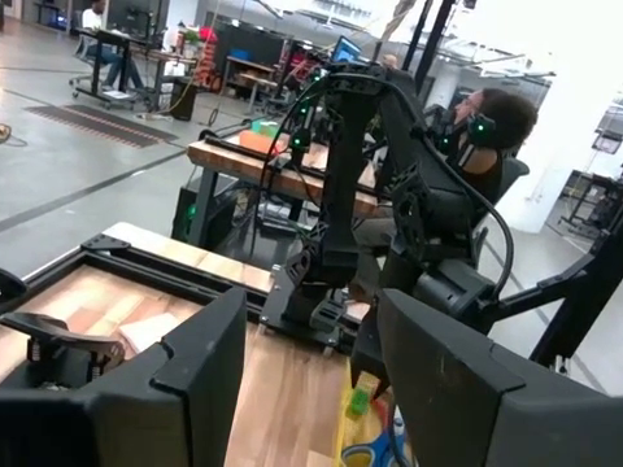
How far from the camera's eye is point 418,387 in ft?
0.27

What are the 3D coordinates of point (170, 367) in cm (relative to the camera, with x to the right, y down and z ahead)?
(-2.2, 2.1, 6.3)

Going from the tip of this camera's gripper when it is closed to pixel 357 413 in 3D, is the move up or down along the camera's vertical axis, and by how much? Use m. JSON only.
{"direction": "down", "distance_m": 0.214}

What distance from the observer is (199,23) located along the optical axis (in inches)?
196.00

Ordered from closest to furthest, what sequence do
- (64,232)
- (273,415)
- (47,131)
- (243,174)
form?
(273,415)
(243,174)
(64,232)
(47,131)

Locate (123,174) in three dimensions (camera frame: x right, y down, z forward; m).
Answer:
(-1.635, -0.514, 3.547)

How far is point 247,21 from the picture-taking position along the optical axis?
4.92 metres

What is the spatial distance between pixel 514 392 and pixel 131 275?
2.269 ft

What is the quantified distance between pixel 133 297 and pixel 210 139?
4.362 feet

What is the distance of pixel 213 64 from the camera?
512.5 cm

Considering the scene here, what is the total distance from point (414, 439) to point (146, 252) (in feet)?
2.36

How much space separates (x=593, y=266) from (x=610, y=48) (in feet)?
16.98

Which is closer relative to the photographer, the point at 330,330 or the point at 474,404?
the point at 474,404

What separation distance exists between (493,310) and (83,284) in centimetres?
56.5

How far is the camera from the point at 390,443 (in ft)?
1.61

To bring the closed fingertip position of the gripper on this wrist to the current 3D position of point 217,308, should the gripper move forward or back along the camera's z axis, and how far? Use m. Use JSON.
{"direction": "back", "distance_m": 0.021}

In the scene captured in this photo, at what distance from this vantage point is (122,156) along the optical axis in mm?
3966

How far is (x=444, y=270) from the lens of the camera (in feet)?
1.53

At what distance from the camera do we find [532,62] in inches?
186.79

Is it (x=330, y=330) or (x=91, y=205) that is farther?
(x=91, y=205)

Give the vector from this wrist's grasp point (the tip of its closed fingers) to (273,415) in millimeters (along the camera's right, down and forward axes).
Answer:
(-50, 203, 399)

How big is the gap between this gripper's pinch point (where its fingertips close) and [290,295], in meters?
0.58

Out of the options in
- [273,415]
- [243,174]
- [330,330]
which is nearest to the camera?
[273,415]

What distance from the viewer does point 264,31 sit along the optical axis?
4.92m

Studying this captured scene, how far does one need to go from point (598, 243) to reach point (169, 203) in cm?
309.7

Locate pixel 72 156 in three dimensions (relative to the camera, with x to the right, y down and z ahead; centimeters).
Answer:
(-212.4, -68.5, 356.8)
